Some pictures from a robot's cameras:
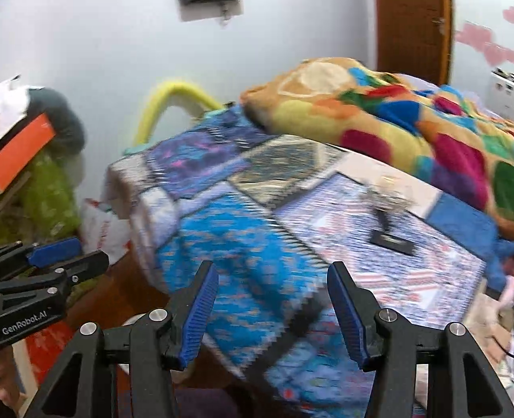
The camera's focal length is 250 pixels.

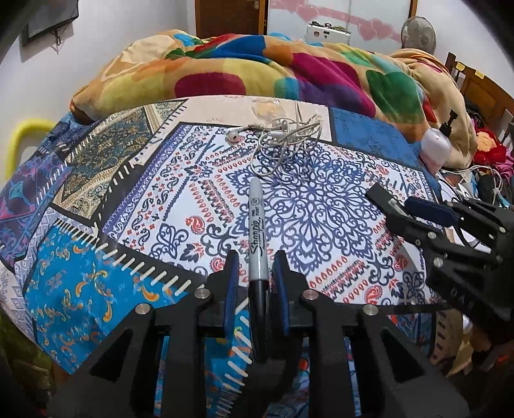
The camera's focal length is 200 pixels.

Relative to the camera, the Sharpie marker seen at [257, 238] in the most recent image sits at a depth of 0.127 metres.
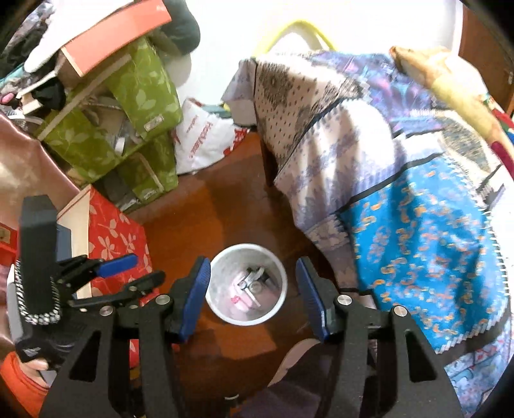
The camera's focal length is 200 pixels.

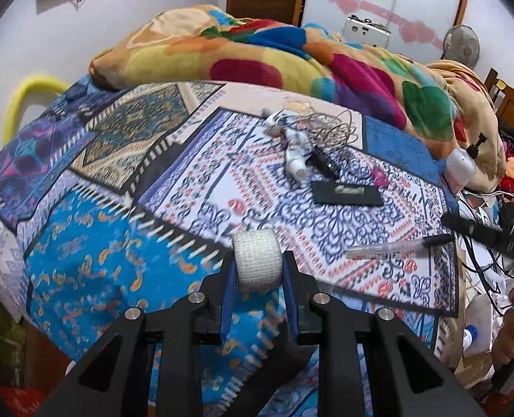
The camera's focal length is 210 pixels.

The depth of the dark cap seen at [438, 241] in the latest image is 0.154 metres.
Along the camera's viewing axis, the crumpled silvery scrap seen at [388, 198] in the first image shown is 0.382 metres out.
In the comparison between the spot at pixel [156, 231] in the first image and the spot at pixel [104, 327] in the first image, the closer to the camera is the spot at pixel [156, 231] in the first image.
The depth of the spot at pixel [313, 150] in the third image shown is 0.241 metres.
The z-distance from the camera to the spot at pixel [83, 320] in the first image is 0.761 metres.
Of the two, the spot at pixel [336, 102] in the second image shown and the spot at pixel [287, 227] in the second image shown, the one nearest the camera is the spot at pixel [287, 227] in the second image shown.
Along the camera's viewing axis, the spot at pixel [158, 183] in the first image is 0.472 metres out.
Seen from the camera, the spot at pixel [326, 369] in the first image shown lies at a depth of 0.248 metres.
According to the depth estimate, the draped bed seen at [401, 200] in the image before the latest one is 0.178 metres from the camera.
